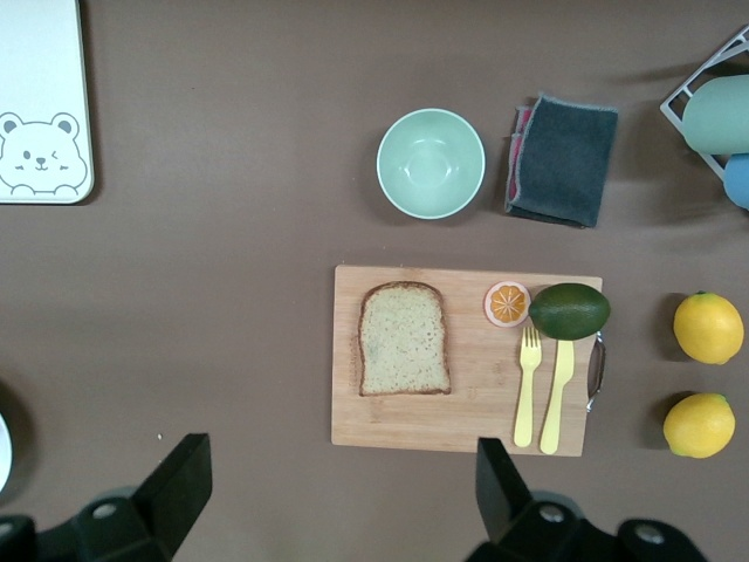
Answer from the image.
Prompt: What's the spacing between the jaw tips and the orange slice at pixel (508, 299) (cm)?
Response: 43.0 cm

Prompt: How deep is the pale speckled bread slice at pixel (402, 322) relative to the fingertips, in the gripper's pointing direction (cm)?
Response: 40.4 cm

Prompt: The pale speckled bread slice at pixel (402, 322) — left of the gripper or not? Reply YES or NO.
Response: NO

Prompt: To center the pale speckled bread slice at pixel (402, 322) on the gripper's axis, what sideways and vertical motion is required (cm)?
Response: 4.5 cm to the right, 3.7 cm down

